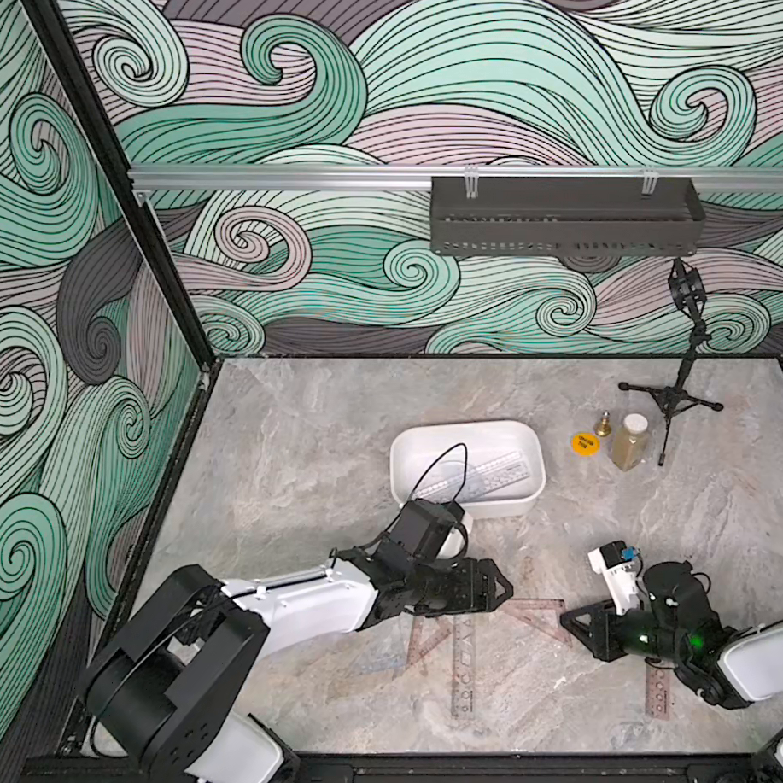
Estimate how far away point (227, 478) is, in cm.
105.5
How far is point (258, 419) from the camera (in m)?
1.156
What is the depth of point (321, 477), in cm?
105.5
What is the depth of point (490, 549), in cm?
97.1
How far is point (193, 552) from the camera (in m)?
0.972
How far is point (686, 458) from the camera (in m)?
1.082
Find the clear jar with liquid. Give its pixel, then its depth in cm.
(629, 445), 100.7 cm
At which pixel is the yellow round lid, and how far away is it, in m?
(582, 443), 1.099 m
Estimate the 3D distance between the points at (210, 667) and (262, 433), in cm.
71.4
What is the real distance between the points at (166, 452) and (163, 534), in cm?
20.2
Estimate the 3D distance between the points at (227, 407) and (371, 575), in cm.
63.8
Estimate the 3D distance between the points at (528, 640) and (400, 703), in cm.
19.4
